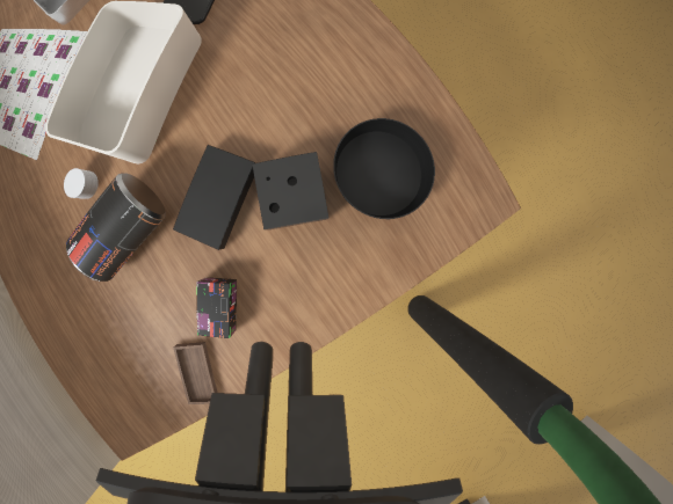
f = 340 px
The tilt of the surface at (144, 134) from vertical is 0°.
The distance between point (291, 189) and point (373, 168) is 10.4 cm.
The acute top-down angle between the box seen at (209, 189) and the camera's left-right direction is 66°.
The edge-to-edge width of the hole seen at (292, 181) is 1.0 cm.
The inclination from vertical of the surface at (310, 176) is 90°.
